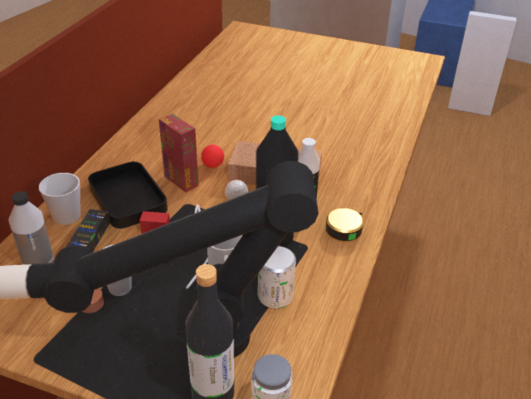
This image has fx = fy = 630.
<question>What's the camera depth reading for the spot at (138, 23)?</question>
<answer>About 1.86 m</answer>
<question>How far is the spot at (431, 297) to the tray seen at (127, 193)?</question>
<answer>About 1.23 m</answer>
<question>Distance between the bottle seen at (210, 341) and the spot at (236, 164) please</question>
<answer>About 0.68 m</answer>
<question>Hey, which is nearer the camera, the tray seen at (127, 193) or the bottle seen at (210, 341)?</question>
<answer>The bottle</answer>
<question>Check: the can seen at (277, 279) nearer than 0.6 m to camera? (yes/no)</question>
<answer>No</answer>
